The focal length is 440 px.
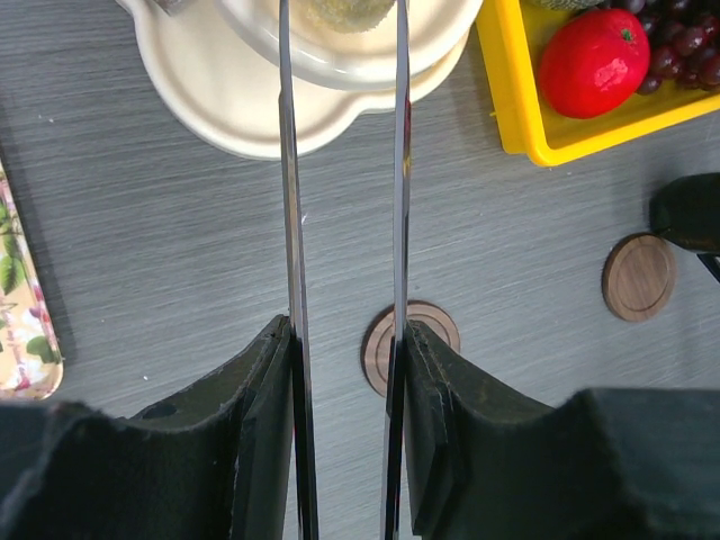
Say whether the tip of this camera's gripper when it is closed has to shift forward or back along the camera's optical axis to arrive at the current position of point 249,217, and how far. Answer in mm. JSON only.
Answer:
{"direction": "forward", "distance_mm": 181}

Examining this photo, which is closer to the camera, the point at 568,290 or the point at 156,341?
the point at 156,341

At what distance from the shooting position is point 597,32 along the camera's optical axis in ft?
1.04

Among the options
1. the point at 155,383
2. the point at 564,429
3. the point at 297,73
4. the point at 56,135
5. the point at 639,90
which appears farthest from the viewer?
the point at 639,90

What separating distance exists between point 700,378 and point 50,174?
65.4cm

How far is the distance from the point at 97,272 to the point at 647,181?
49.4 centimetres

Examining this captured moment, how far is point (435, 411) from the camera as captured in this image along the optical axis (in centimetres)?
8.1

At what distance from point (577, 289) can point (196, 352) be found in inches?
13.84

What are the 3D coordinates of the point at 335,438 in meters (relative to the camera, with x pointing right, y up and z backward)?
(-0.022, -0.141, -0.376)

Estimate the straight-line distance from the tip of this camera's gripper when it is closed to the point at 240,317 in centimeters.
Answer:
21.0

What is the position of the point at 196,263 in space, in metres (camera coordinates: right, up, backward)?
(-0.121, 0.006, -0.324)

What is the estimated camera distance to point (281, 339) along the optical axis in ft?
0.38

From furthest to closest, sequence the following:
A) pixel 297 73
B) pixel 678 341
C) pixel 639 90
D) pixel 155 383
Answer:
pixel 678 341, pixel 639 90, pixel 155 383, pixel 297 73

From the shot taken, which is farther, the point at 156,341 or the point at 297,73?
the point at 156,341

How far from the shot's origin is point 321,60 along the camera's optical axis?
7.43 inches

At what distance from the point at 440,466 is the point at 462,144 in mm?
335

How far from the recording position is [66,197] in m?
0.29

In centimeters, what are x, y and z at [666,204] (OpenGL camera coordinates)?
(29.3, 6.6, -41.9)

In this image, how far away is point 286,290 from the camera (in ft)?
1.14

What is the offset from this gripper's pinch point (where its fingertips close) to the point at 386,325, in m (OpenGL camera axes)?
(0.024, -0.026, -0.219)

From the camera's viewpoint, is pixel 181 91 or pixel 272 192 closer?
pixel 181 91

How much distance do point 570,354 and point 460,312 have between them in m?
0.14

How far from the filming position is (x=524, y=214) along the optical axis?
39.9cm

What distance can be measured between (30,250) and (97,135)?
0.09 metres

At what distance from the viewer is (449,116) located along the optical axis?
0.36 metres

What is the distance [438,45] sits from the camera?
0.21 meters

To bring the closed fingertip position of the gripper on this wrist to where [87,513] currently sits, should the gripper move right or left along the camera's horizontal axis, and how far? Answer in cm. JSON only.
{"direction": "left", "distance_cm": 1.8}
